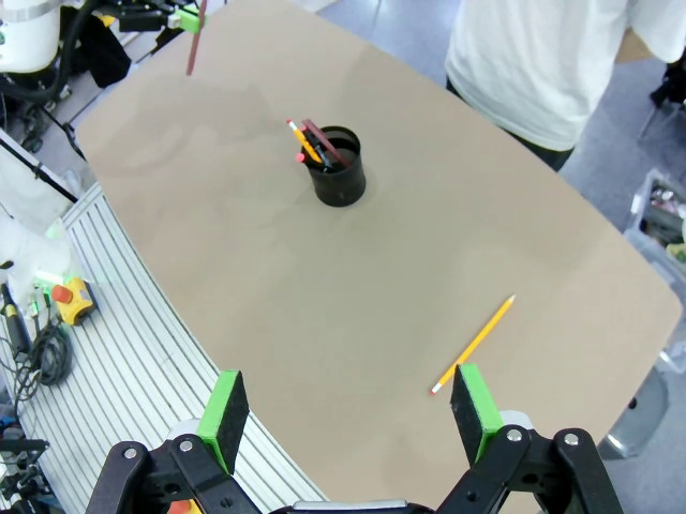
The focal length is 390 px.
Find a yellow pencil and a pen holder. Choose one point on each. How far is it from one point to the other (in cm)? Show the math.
Yellow pencil: at (506, 305), depth ≈ 51.5 cm
Pen holder: at (339, 186), depth ≈ 53.8 cm
Offset across the image ≈ 28.9 cm
Depth offset = 53.8 − 51.5 = 2.3 cm
Distance = √(offset across the image² + depth offset²) = √(28.9² + 2.3²) = 29.0 cm
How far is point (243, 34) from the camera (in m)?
0.77
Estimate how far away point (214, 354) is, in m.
0.55
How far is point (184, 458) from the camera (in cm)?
9.1
